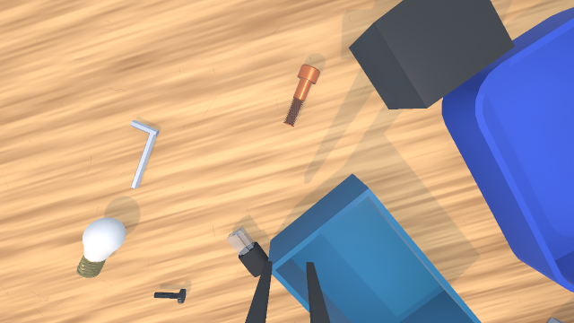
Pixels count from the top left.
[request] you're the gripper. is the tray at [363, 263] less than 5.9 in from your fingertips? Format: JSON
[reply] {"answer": true}
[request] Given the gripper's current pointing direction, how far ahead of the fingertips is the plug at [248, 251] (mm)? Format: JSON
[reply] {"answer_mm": 34}
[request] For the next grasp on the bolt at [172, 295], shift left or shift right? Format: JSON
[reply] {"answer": "left"}
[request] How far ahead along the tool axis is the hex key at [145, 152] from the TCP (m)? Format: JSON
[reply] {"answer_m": 0.039}
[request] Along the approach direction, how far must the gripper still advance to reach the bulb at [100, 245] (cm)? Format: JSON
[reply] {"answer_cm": 1.9}
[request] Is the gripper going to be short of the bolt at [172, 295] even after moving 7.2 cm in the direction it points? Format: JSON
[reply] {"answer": false}
